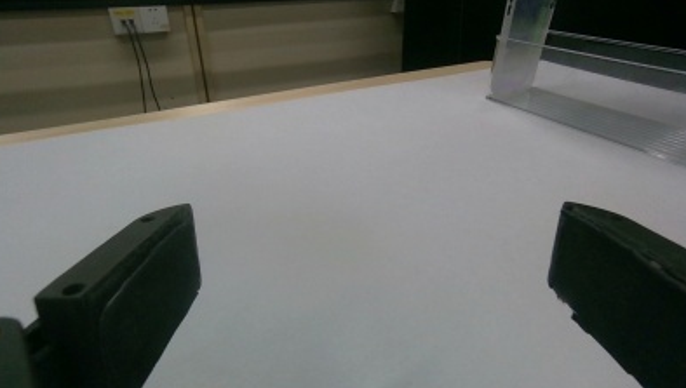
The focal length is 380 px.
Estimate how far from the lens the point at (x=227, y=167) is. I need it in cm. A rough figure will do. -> 31
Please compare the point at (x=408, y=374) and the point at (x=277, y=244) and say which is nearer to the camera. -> point at (x=408, y=374)
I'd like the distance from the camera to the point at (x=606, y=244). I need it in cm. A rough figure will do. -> 8
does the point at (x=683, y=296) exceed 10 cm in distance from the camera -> nope
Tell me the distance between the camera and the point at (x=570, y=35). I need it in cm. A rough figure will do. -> 45
